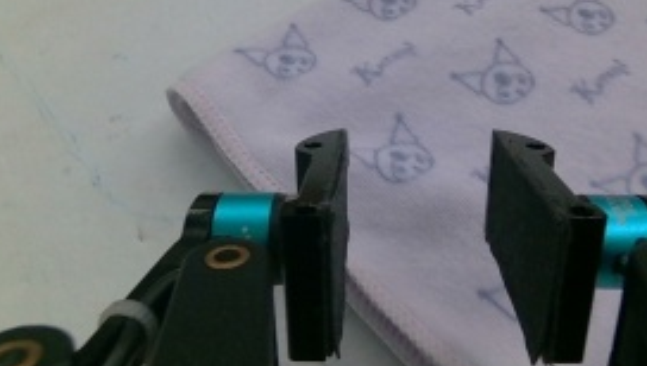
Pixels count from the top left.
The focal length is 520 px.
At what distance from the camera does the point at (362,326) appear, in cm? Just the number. 15.4
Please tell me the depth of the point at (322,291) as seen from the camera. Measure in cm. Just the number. 7.8
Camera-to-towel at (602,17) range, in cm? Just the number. 20.7
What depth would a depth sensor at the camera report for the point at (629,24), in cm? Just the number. 20.6
